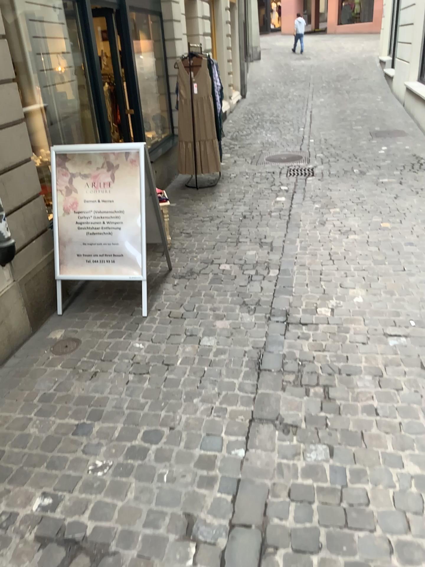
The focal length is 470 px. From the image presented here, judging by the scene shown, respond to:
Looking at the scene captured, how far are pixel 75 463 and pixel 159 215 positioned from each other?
2249 millimetres

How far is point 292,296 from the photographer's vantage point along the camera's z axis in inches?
132

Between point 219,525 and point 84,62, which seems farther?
point 84,62

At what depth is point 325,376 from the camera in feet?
8.20

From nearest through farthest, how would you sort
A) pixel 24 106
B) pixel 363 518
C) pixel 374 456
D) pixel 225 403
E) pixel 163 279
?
pixel 363 518 < pixel 374 456 < pixel 225 403 < pixel 24 106 < pixel 163 279

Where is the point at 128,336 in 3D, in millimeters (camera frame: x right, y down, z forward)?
(-529, 377, 2992)

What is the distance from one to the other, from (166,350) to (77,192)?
1263mm

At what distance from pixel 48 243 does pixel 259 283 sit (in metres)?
1.55

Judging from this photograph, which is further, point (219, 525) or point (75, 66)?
point (75, 66)

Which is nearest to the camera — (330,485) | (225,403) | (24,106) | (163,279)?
(330,485)

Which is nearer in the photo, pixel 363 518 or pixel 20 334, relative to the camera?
pixel 363 518

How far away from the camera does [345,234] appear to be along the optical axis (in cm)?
435

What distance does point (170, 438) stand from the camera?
2.15 metres

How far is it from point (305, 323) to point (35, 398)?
5.44 ft

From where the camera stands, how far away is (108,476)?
1962 millimetres

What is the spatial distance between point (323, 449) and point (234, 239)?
2656mm

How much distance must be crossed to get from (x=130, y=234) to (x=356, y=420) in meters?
1.85

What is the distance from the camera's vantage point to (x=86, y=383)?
8.41ft

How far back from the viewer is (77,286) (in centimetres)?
349

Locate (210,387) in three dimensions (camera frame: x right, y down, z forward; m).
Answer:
(-0.01, 0.58, 2.47)

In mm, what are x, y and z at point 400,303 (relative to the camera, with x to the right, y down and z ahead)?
(1274, 176, 3168)

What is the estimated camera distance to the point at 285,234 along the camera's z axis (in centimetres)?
444

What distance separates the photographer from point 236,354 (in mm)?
2752
